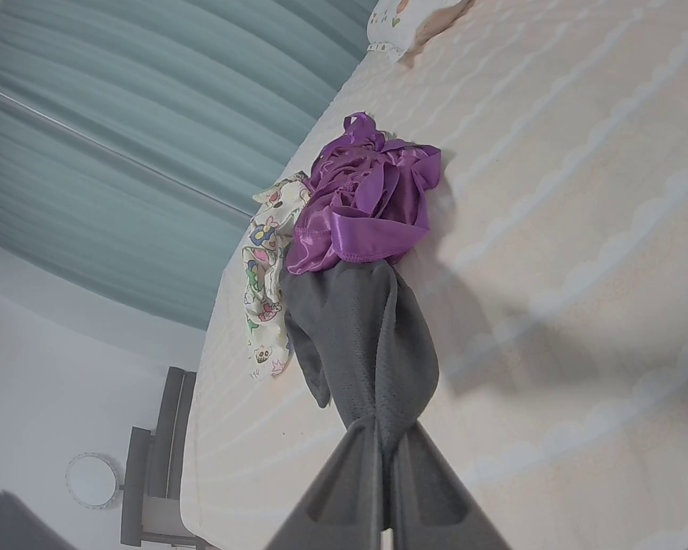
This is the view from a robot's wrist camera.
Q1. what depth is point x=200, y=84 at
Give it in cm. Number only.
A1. 125.0

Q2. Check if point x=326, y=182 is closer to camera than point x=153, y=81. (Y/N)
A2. Y

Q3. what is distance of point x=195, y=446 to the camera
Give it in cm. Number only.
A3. 86.5

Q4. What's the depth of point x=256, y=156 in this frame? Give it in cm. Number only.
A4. 160.4

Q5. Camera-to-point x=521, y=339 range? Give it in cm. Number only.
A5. 15.3

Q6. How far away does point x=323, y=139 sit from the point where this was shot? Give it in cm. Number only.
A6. 84.3

